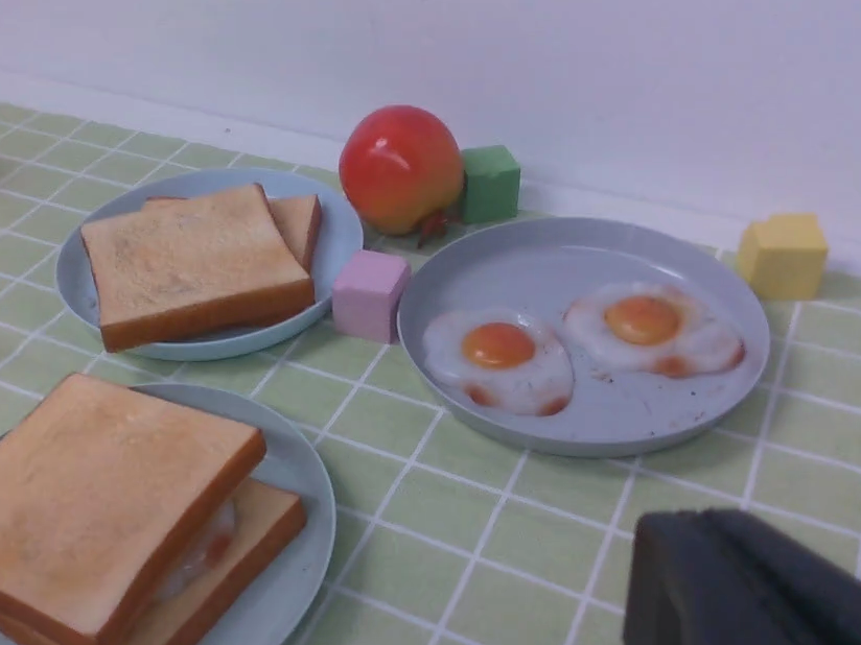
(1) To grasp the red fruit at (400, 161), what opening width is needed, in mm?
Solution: 75 mm.
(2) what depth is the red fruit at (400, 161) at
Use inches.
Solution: 22 in.
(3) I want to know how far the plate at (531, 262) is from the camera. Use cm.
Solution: 56 cm.
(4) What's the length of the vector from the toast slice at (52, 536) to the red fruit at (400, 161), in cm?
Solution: 29 cm.
